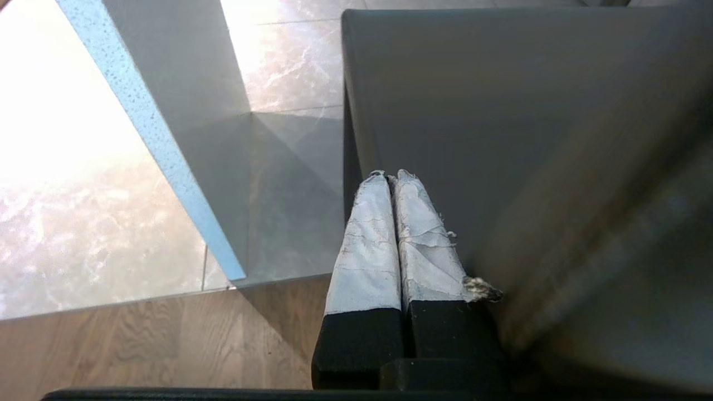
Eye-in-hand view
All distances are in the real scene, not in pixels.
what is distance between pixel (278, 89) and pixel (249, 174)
About 415 mm
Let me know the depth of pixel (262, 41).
About 1496 mm
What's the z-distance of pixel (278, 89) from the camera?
About 1299 mm
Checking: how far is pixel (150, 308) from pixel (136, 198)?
About 342 mm
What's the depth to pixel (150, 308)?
About 798 mm
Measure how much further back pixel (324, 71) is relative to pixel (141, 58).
About 960 mm
